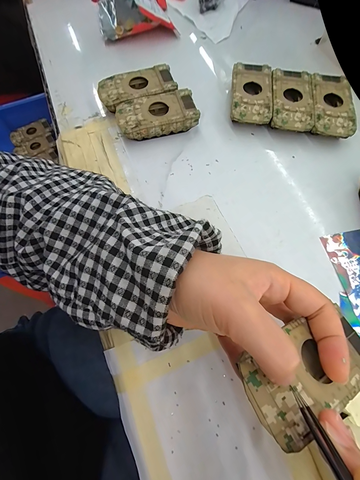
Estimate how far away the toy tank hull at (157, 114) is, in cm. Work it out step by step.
Endpoints: (117, 125), (197, 108)
Real size ≈ 10.3 cm
Size in the image = √((197 − 117)² + (125 − 108)²) = 82 px
Focal length ≈ 220 px
Distance = focal length × real size / size in the image = 220 × 10.3 / 82 = 27.6 cm
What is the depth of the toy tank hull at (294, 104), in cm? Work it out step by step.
Endpoints: (291, 71), (291, 131)
Real size ≈ 7.9 cm
Size in the image = 131 − 71 = 60 px
Distance = focal length × real size / size in the image = 220 × 7.9 / 60 = 29.0 cm
